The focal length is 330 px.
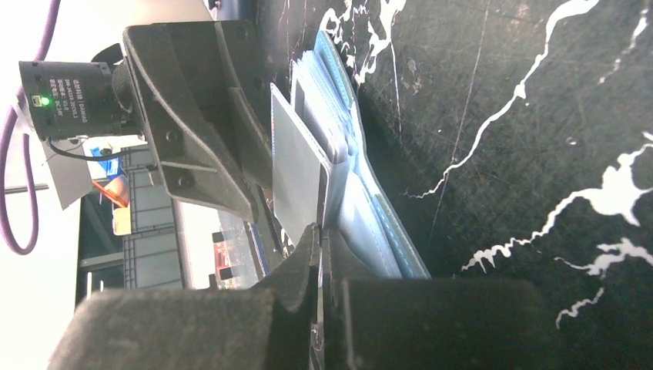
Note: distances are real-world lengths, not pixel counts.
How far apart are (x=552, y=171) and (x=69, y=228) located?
3231mm

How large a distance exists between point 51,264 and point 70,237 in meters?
0.232

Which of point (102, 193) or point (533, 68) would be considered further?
point (102, 193)

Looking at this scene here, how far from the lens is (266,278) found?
84 mm

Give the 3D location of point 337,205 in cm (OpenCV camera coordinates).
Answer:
(0.4, 0.7, 13.8)

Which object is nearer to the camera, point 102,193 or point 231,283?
point 231,283

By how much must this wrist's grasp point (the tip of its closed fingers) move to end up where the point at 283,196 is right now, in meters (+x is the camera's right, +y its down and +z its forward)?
(-0.015, -0.013, 0.031)

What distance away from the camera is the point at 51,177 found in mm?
933

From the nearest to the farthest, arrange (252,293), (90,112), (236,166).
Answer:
(252,293) → (236,166) → (90,112)

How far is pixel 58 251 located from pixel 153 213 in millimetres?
728

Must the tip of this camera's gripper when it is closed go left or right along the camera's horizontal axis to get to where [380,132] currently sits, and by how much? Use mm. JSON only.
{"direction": "right", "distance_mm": 29}

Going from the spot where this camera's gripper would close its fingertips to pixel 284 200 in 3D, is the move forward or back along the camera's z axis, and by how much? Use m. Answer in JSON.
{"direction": "forward", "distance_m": 0.032}

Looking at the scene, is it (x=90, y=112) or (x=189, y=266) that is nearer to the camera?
(x=90, y=112)

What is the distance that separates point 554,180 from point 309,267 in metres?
0.063

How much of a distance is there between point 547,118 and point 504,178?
0.69 inches

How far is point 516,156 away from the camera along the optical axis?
80 mm

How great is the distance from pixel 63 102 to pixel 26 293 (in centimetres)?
284.2

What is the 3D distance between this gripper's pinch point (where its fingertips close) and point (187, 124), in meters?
0.088

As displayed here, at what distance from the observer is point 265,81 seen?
0.208 m

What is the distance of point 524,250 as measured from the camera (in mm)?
82

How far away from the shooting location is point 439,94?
100 millimetres

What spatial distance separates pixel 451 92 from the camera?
95 mm

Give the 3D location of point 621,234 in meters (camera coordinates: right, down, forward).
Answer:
(0.056, 0.009, 0.062)

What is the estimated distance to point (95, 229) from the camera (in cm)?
259.9

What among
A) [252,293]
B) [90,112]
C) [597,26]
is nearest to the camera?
[252,293]

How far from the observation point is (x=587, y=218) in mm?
67

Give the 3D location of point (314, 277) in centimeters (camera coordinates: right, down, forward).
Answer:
(-0.3, 2.2, 8.5)
